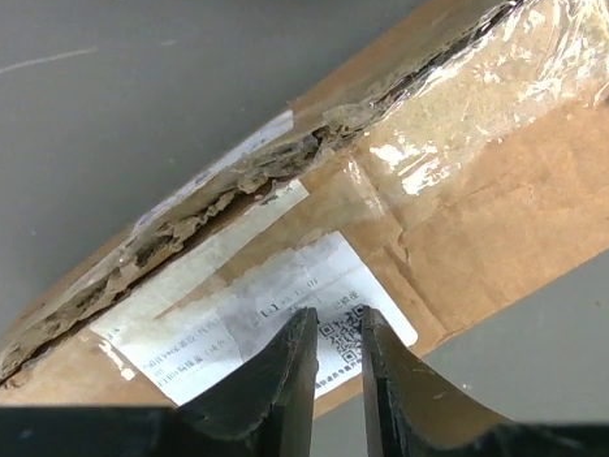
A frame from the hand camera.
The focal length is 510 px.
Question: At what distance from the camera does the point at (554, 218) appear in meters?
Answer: 0.135

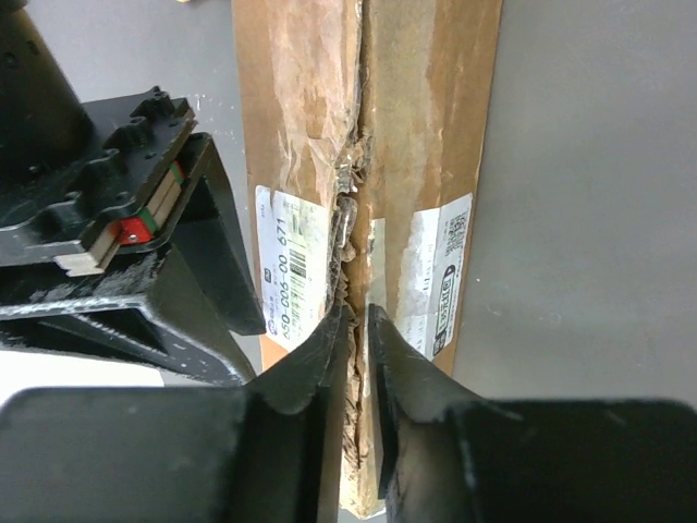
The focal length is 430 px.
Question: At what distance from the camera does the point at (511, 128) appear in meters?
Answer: 0.173

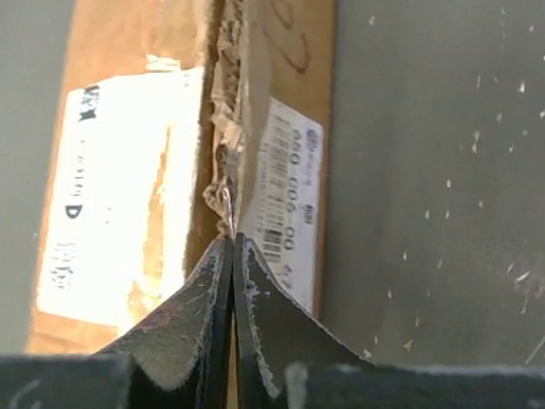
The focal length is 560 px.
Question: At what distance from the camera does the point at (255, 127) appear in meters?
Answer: 0.161

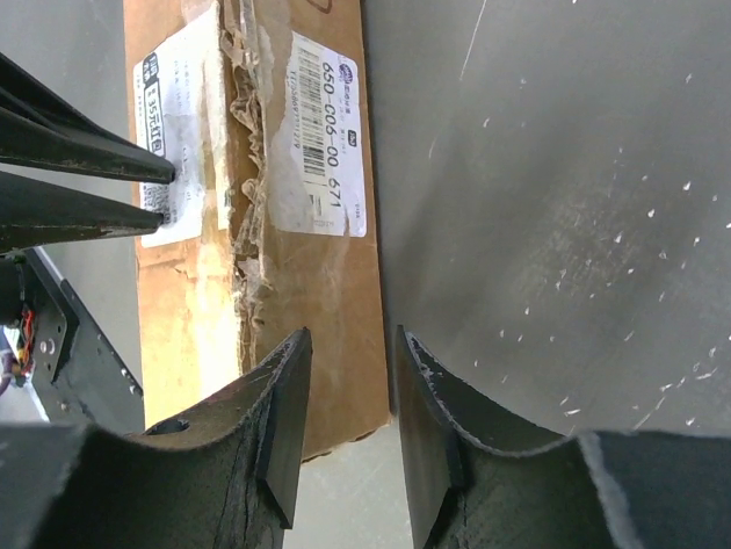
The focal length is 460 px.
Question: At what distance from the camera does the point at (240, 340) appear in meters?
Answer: 0.141

